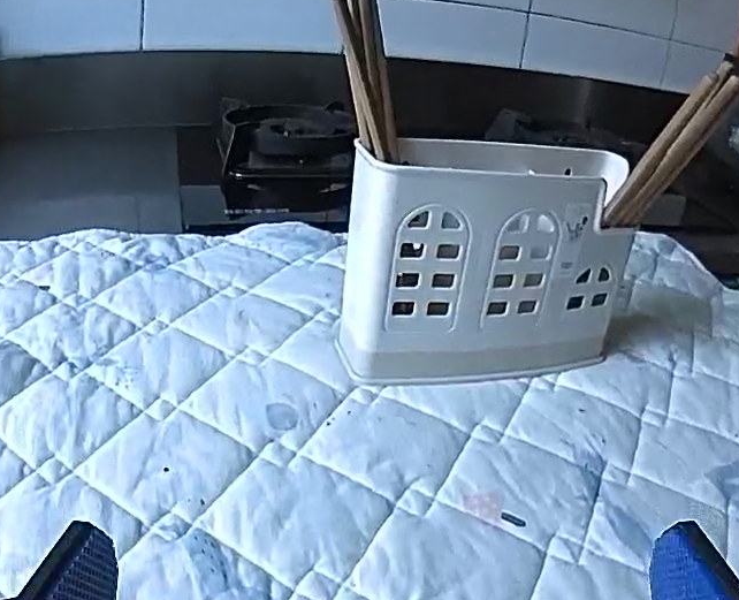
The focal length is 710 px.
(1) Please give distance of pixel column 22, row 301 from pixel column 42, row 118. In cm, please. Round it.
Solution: Approx. 64 cm.
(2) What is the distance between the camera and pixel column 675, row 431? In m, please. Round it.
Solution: Approx. 0.43 m.
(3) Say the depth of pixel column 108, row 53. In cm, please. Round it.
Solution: Approx. 100 cm.
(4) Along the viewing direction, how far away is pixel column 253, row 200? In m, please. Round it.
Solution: Approx. 0.79 m.
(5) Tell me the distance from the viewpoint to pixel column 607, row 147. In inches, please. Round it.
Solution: Approx. 40 in.
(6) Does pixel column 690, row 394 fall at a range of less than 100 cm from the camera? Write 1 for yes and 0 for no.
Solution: 1
